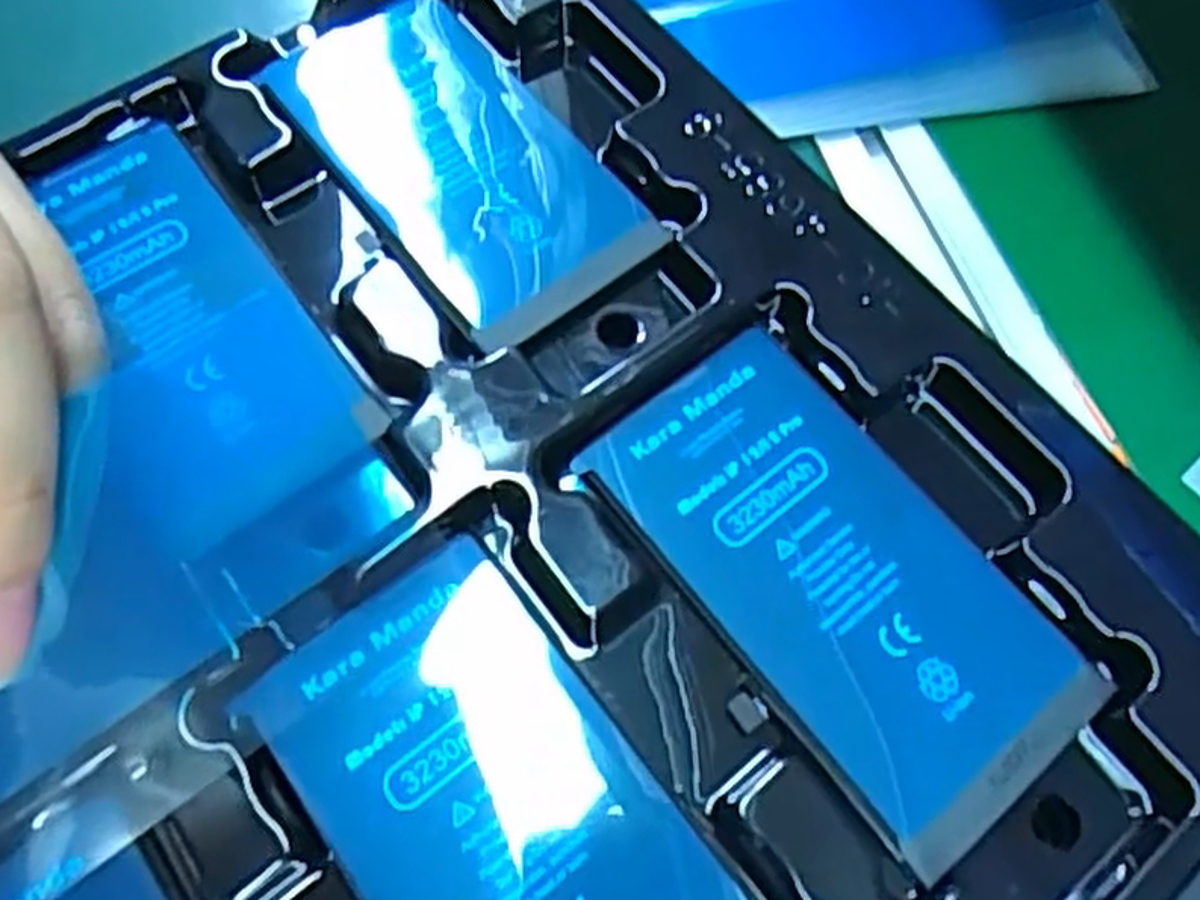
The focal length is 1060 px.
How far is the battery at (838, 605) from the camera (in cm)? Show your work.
Endpoints: (676, 380), (1025, 792)
Physical size ≈ 8.9 cm
Size in the image = √((1025 − 676)² + (792 − 380)²) = 540 px
Distance = focal length × physical size / size in the image = 1060 × 8.9 / 540 = 17.5 cm
